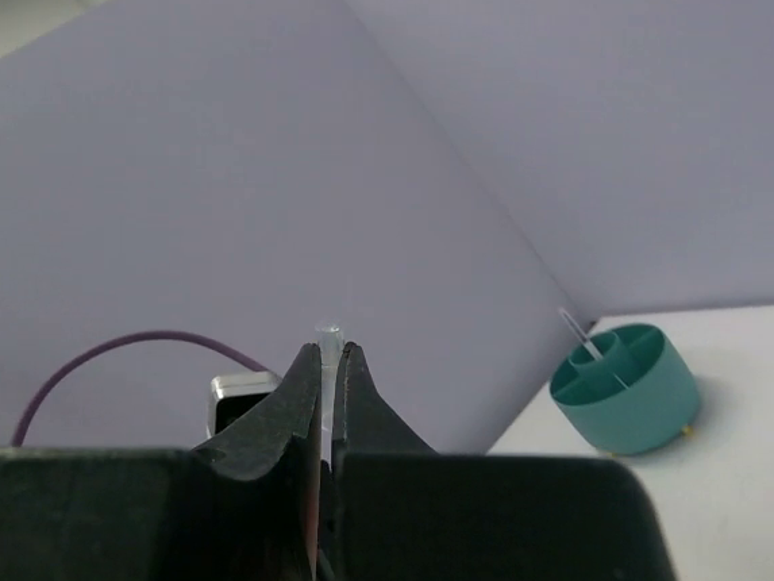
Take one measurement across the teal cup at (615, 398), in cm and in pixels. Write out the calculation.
Physical size ~ 13.9 cm
Opposite edges: (574, 426), (680, 356)
Size in the image = sqrt((680 - 574)**2 + (426 - 356)**2) = 127 px
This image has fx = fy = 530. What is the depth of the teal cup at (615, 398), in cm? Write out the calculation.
Distance = focal length * physical size / size in the image = 530 * 13.9 / 127 = 58.0 cm
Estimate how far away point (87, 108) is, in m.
0.73
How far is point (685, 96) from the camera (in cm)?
58.1
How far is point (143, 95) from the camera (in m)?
0.76
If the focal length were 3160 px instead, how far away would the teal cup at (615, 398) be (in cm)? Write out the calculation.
Distance = focal length * physical size / size in the image = 3160 * 13.9 / 127 = 345.9 cm
